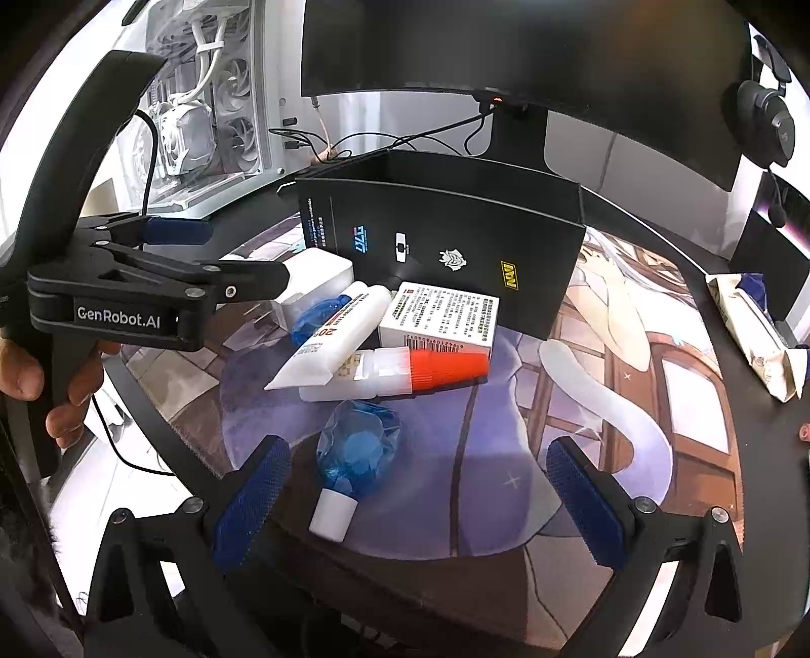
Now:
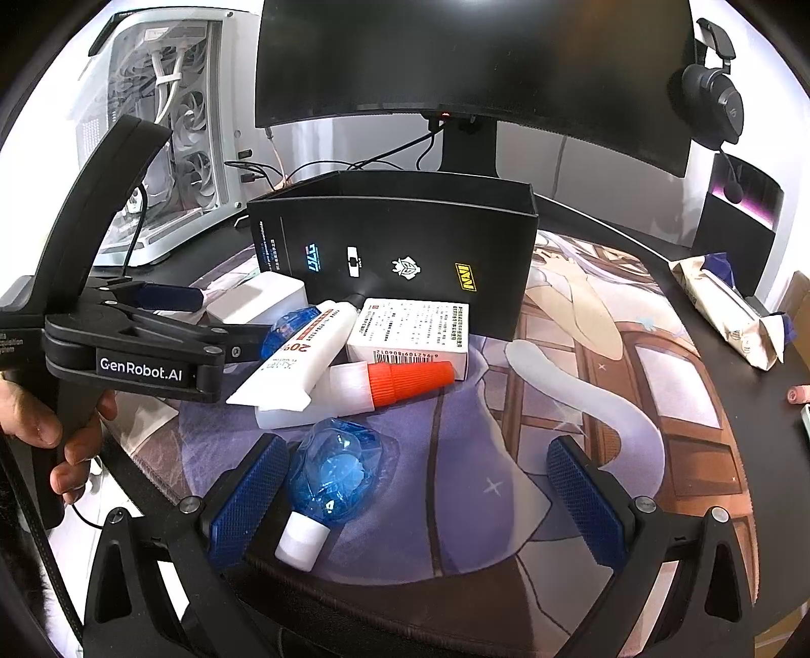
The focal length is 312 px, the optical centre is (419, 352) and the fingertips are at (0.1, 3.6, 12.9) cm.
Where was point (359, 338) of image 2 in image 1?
[391, 321]
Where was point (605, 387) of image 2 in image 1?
[627, 397]
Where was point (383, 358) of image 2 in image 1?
[413, 343]
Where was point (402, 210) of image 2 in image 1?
[452, 204]
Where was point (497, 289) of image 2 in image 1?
[538, 289]
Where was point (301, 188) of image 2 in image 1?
[349, 166]
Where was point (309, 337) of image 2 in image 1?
[337, 322]
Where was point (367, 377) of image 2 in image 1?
[408, 362]
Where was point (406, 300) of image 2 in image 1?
[440, 288]
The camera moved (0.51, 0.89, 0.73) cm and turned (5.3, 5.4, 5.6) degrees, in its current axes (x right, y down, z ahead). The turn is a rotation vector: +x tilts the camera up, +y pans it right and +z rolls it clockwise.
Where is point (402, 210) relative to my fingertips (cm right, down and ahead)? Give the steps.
Same point in image 1: (452, 204)
Lens distortion: small
Without the rotation = (452, 204) rotated by (-5.3, -5.4, -5.6) degrees = (409, 237)
Parallax in y = 237 - 210 = 27 px
Pixels from centre = 237 - 352 = -115 px
Depth = (focal length * move down - pixels from centre * move ahead) / parallax = (312 * 0.89 - (-115) * 0.73) / 27 = (277.68 - (-83.95)) / 27 = 361.63 / 27 = 13.4 cm
Right of the camera ~ -0.8 cm
Down from the camera ~ -6.6 cm
Offset = (right, down, depth) - fingertips = (-0.8, -6.6, 13.4) - (0.1, 3.6, 12.9) = (-0.9, -10.2, 0.5) cm
Between the fingers? no
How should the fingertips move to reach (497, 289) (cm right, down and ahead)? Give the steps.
Same point in image 1: (538, 289)
Lens distortion: too large to triangulate
Depth by eye ~ 15.5 cm
Right of the camera ~ 4.1 cm
Down from the camera ~ -3.2 cm
Offset = (right, down, depth) - fingertips = (4.1, -3.2, 15.5) - (0.1, 3.6, 12.9) = (4.0, -6.8, 2.6) cm
Between the fingers? no
